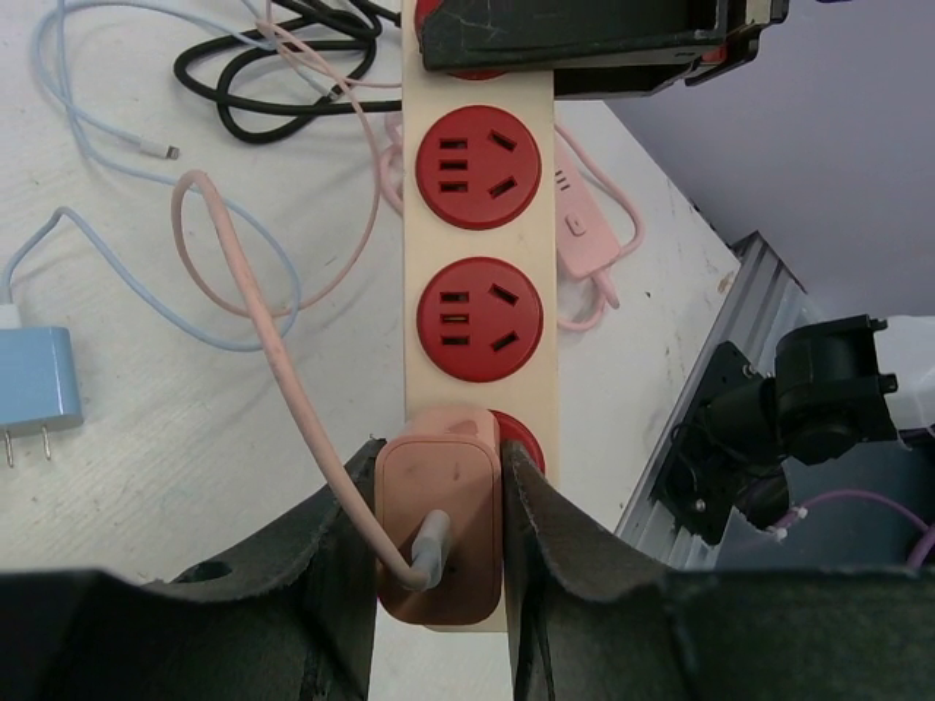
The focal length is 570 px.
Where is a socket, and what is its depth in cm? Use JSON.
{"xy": [478, 164], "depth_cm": 16.6}
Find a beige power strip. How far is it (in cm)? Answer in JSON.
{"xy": [523, 395], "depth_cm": 16.9}
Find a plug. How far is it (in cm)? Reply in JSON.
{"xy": [40, 400], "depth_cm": 24.0}
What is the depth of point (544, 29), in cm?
15.5
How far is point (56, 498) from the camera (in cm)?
25.1
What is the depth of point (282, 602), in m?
0.07
